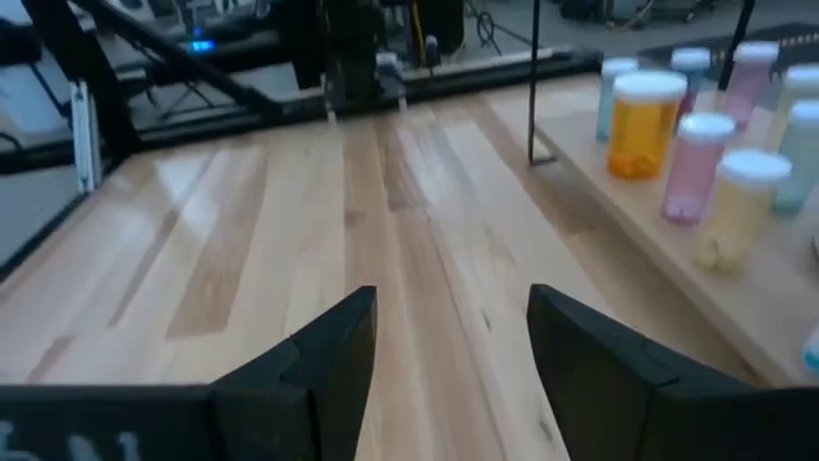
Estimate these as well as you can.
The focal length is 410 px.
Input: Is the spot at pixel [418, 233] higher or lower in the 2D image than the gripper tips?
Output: higher
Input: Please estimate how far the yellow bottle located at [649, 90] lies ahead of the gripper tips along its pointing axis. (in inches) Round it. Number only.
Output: 7
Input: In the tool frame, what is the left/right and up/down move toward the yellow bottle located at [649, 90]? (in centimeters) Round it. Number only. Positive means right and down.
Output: 14, -5
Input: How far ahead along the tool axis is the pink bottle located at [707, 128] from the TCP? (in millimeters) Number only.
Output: 135
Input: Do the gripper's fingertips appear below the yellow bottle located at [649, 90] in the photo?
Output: yes
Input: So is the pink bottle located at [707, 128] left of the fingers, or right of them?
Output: right
